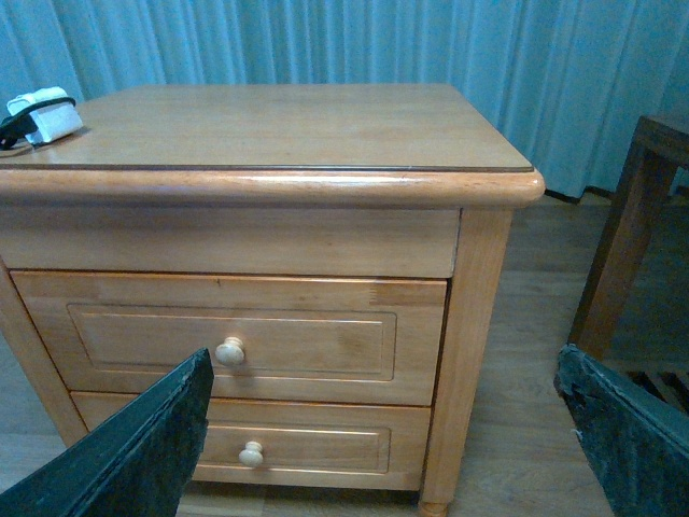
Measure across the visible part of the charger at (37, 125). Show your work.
True span ≈ 4.0 cm
Endpoints: (27, 93), (44, 145)
Apparent span = √((44 - 27)² + (145 - 93)²) = 55 px
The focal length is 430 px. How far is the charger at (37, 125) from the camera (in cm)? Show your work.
Distance from the camera = focal length × true span / apparent span = 430 × 4.0 / 55 = 31.3 cm
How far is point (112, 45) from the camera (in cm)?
106.7
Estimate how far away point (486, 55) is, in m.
1.07
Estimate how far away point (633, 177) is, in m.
0.51
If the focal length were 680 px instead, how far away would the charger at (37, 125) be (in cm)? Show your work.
Distance from the camera = focal length × true span / apparent span = 680 × 4.0 / 55 = 49.5 cm
